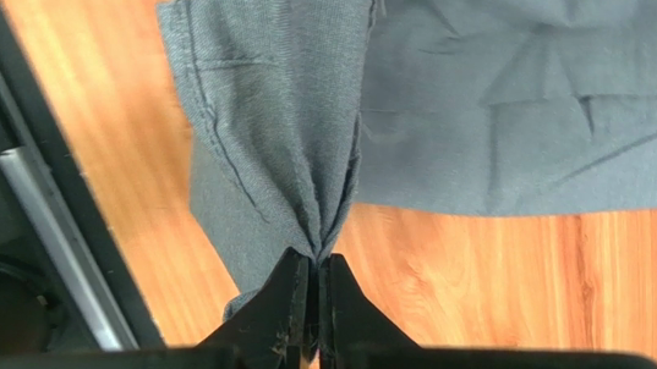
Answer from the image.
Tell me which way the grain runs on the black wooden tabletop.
The wood is orange-brown, not black; its grain runs roughly up and down.
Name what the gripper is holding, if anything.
A piece of grey fabric.
The cloth at (564, 49) is how far from the camera, in centimetres?
roughly 27 cm
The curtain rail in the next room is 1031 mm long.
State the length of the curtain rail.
1031 mm
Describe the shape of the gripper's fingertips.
Tapered, narrowing towards the tips.
